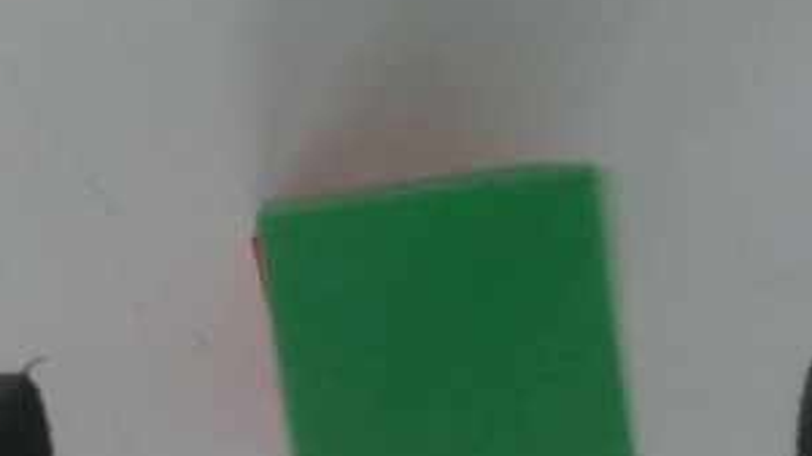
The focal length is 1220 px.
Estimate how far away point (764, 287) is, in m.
0.277
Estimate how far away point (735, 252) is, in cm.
27.7
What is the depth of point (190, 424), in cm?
26.8
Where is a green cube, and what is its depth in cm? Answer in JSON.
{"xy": [435, 276], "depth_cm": 16.8}
